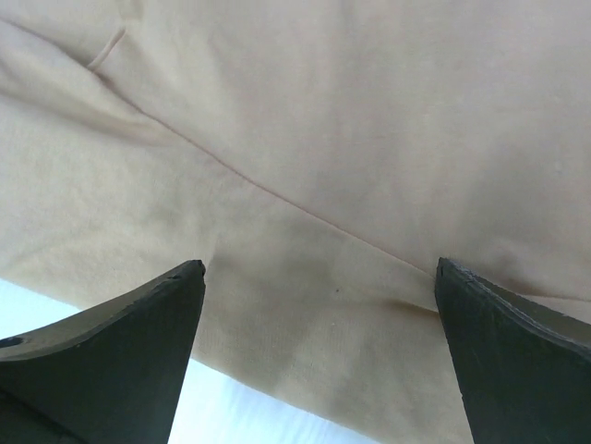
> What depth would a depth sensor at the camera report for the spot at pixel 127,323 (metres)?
0.094 m
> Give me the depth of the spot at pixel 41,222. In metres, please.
0.178 m
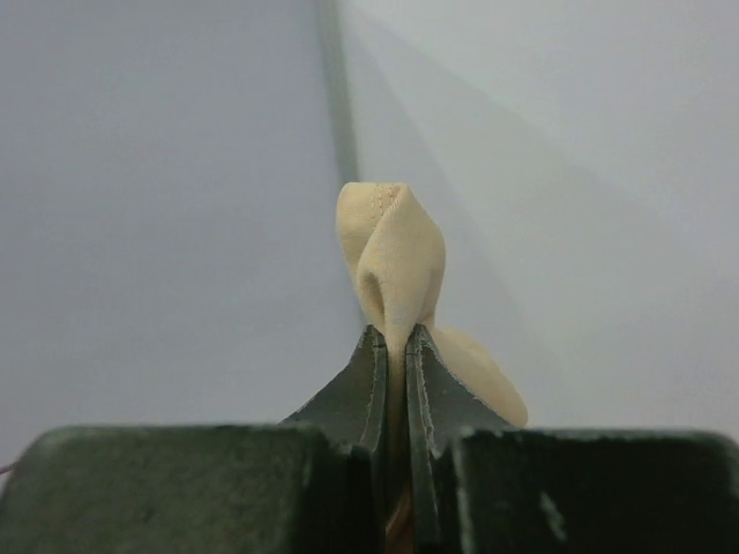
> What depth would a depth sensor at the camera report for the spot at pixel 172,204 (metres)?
0.826 m
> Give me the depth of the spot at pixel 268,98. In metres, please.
0.880 m
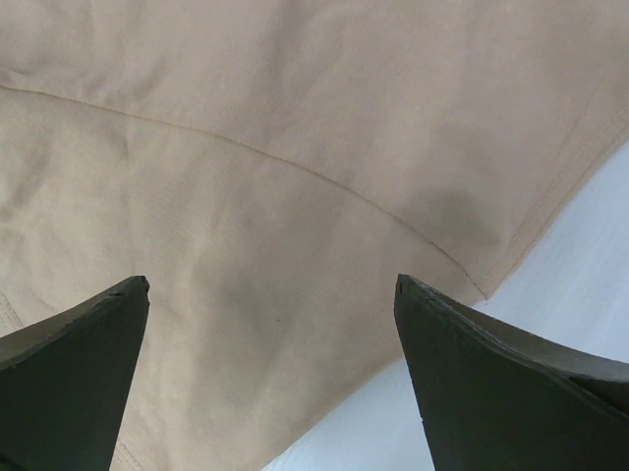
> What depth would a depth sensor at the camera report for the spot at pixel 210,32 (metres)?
0.172 m
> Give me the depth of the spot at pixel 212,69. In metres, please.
0.173 m
